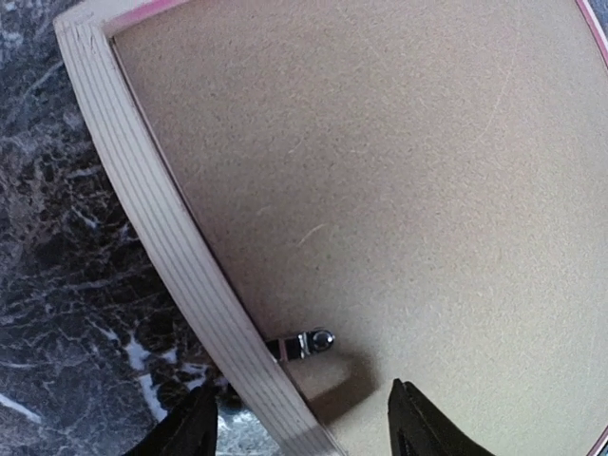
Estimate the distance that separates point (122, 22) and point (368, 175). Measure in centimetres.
About 10.2 centimetres.
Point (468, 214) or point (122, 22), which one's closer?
Point (122, 22).
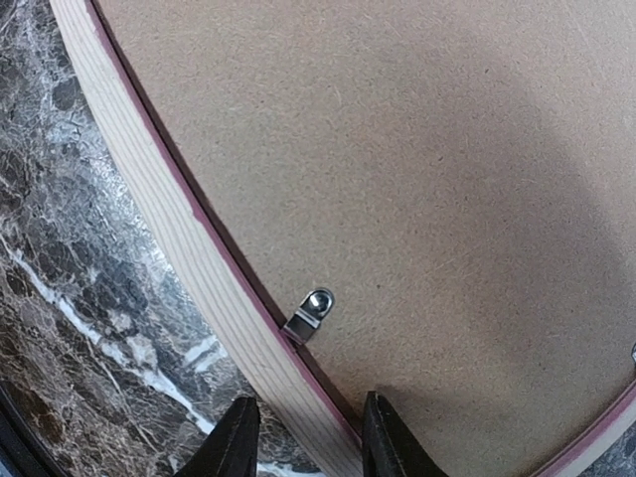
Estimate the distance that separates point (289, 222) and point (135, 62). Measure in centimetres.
About 8.1 centimetres.
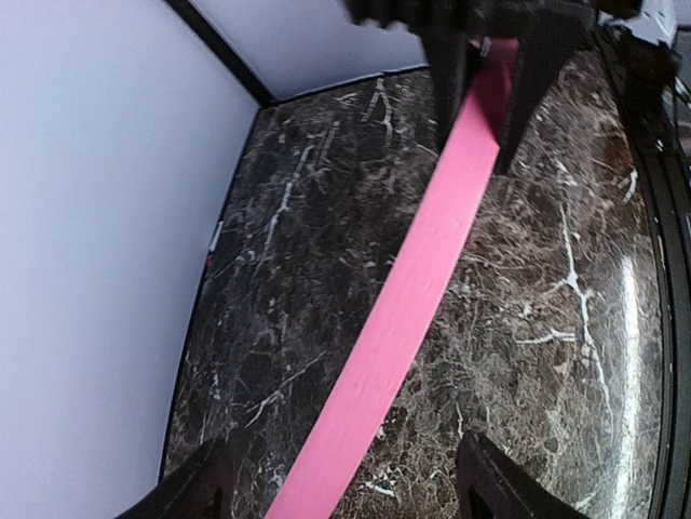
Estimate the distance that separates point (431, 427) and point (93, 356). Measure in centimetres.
About 49.7 centimetres.
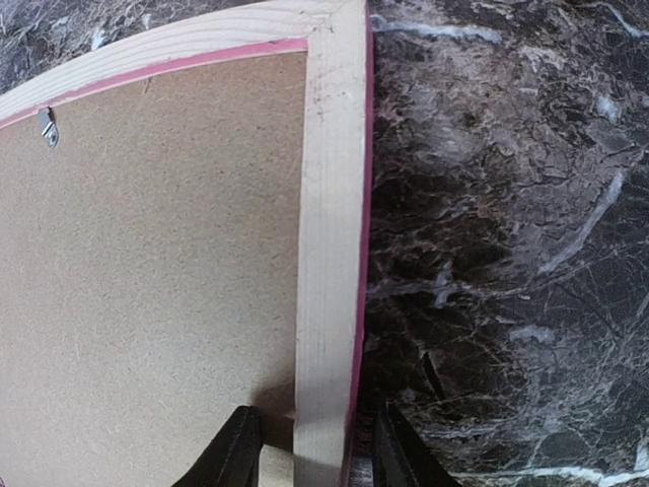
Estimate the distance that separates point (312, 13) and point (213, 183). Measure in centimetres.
About 5.6 centimetres.
